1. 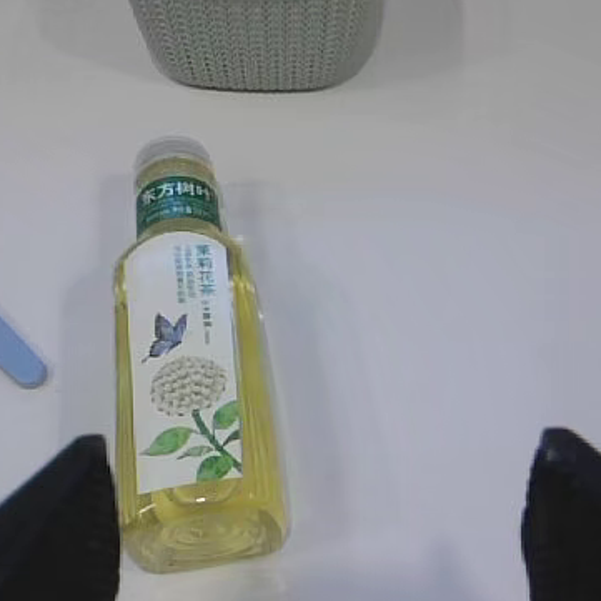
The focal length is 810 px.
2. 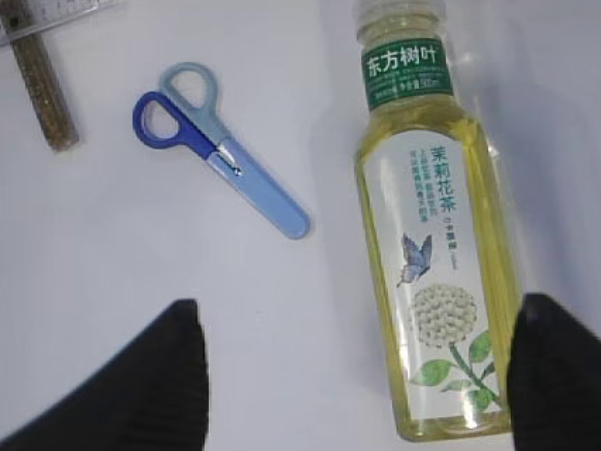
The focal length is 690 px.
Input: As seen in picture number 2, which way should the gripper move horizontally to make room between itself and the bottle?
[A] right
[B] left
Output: B
